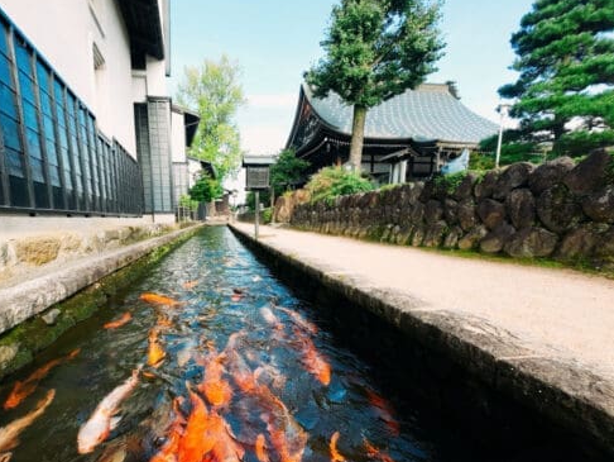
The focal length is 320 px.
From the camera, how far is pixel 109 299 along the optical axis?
3521 millimetres

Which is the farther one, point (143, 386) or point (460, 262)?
point (460, 262)

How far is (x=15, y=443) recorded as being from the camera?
1.18 metres

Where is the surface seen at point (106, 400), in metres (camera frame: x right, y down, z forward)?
(-1.24, 1.04, 1.64)

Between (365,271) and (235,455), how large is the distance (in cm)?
297

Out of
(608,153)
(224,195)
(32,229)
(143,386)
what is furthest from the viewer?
(224,195)

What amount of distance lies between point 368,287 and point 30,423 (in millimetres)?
2564

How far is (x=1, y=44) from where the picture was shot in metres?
3.11

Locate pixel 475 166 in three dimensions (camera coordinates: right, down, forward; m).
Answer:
(7.61, -2.88, 18.16)

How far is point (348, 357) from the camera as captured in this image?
2.67 meters

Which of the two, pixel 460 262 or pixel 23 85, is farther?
pixel 460 262

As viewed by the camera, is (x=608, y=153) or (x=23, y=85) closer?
(x=23, y=85)

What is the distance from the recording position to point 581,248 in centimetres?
446

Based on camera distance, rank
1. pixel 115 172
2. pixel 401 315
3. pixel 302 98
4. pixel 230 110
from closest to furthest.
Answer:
1. pixel 401 315
2. pixel 115 172
3. pixel 302 98
4. pixel 230 110

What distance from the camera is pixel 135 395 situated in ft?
5.76

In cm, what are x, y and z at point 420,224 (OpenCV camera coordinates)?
(219, -5, 750)

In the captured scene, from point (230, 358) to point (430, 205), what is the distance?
5.86 m

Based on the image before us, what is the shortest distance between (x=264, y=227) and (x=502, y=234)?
43.4ft

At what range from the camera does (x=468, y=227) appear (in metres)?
6.19

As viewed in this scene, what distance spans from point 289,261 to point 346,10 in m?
14.8

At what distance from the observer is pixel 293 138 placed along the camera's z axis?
2676cm

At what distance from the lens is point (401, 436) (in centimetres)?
178

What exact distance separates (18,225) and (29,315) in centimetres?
168
